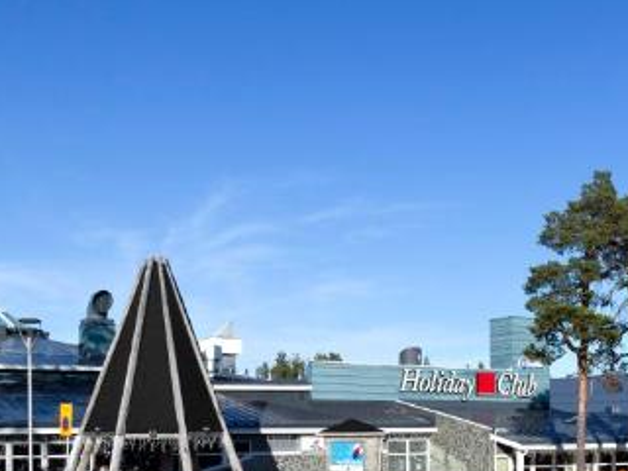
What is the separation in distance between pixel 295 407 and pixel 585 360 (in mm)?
18528

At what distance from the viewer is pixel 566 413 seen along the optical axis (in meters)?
58.1

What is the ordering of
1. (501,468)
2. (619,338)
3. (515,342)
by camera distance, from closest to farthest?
(619,338), (501,468), (515,342)

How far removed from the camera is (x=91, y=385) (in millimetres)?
52008

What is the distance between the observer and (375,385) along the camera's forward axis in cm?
5439

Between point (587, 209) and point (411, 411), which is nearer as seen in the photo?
point (587, 209)

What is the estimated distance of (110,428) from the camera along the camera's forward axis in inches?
1592

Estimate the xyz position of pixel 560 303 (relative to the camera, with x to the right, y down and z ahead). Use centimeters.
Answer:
(778, 214, 3758)

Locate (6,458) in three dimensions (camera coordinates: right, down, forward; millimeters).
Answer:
(-10815, 7895, 42890)

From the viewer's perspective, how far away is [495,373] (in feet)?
185

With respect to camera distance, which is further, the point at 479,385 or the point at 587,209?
the point at 479,385

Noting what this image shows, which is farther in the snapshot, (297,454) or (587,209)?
(297,454)

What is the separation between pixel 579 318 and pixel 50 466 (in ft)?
65.3

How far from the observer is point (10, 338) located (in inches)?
2294

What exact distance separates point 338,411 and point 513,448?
884cm

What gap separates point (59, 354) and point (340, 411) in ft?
44.4

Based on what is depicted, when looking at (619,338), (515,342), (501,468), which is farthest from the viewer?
(515,342)

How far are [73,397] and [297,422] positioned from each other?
9086mm

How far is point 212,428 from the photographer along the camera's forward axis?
138 feet

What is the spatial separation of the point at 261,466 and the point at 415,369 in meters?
10.0

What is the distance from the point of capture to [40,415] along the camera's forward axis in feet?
146

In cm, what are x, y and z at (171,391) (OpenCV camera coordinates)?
(-483, 535, 4128)

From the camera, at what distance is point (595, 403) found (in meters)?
66.1
